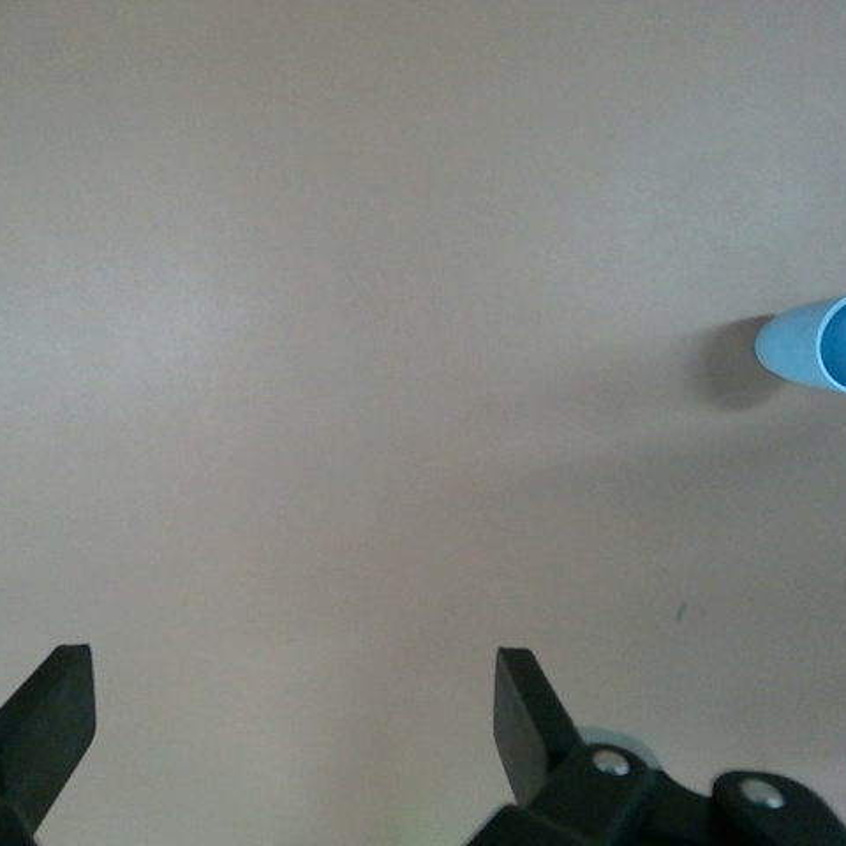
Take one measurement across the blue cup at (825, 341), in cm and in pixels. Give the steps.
Physical size ≈ 6.8 cm
Endpoints: (825, 300), (825, 388)
Apparent size = 388 - 300 = 88 px
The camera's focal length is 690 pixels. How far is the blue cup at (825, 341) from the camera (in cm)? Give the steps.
Distance from the camera = focal length × physical size / apparent size = 690 × 6.8 / 88 = 53.3 cm
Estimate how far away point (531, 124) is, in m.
0.593
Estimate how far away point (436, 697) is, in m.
0.667
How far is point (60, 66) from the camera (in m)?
0.598
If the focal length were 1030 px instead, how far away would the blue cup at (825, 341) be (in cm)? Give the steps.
Distance from the camera = focal length × physical size / apparent size = 1030 × 6.8 / 88 = 79.6 cm
